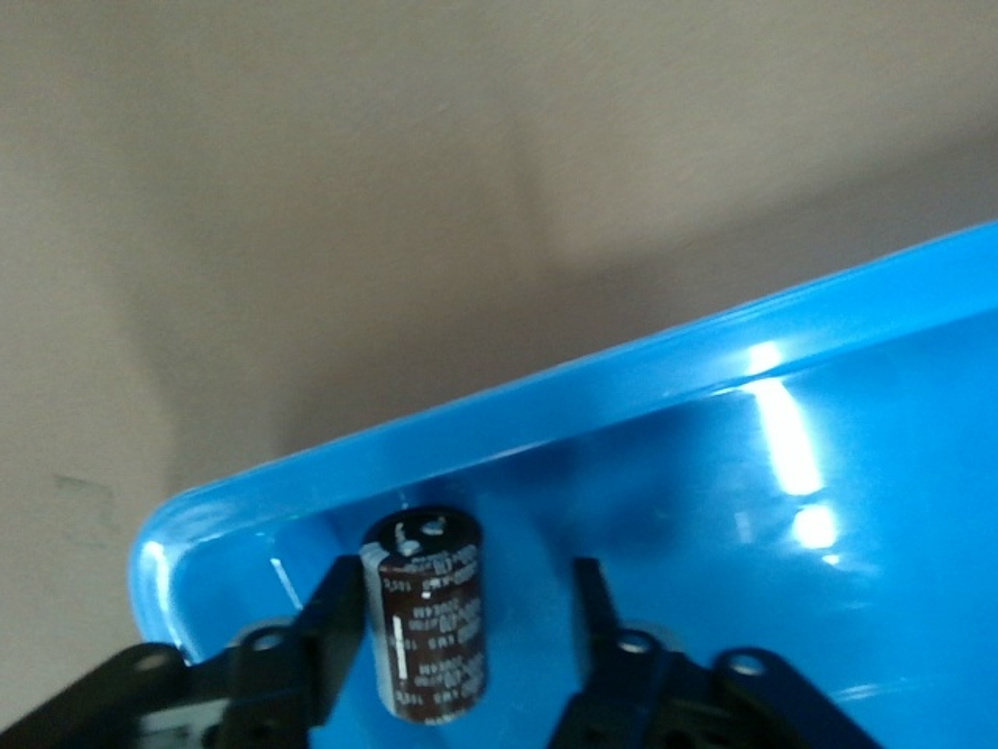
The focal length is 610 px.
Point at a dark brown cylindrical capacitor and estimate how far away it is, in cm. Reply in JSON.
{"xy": [421, 554], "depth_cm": 13.8}
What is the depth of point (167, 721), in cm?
10.2
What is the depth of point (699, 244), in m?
0.135
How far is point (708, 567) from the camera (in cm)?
15.3
